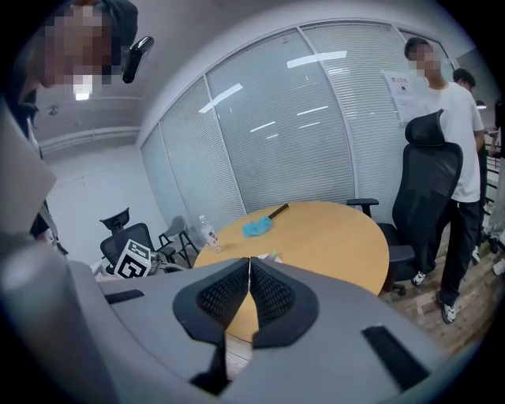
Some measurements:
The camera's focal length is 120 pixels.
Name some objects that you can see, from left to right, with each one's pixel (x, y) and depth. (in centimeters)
1. gray chair: [175, 240]; 165.8 cm
2. clear plastic bottle: [207, 231]; 59.1 cm
3. blue cloth: [264, 224]; 72.7 cm

